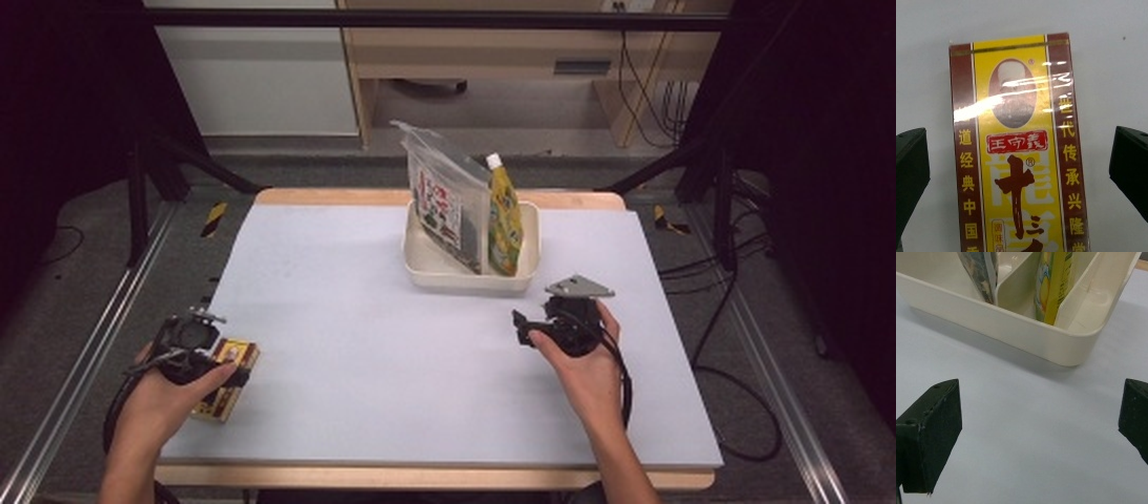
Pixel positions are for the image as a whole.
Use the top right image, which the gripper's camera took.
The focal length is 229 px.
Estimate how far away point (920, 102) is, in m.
0.139
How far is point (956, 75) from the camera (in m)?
0.111
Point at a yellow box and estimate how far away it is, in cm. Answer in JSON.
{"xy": [1017, 146], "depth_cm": 10.6}
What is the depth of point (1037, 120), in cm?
10.6
